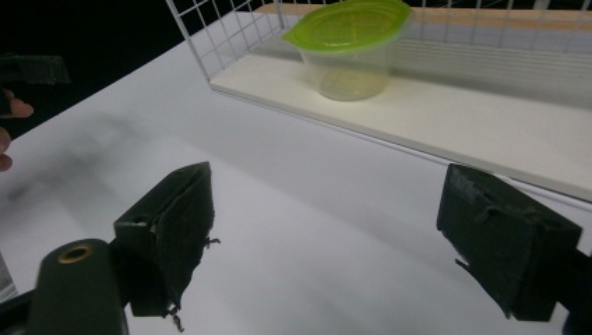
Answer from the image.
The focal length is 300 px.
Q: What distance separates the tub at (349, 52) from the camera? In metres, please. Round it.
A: Depth: 0.24 metres.
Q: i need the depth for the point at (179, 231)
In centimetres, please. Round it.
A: 7 centimetres, roughly.
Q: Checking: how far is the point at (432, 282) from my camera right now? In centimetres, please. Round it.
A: 18 centimetres, roughly.
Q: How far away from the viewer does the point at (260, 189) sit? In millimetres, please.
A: 259 millimetres from the camera.
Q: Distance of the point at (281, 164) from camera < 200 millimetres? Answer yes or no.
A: no
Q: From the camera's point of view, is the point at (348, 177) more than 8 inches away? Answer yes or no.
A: yes
